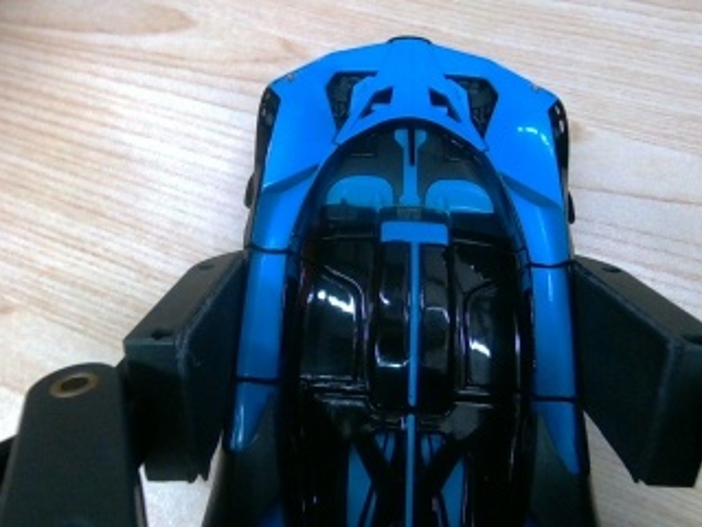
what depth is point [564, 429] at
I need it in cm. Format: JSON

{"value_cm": 7.4}

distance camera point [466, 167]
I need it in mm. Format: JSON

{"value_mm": 88}

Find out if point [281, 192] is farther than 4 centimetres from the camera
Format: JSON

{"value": true}

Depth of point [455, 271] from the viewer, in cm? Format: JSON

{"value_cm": 8.1}

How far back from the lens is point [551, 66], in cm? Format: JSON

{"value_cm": 13.3}

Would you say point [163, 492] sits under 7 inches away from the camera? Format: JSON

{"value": true}

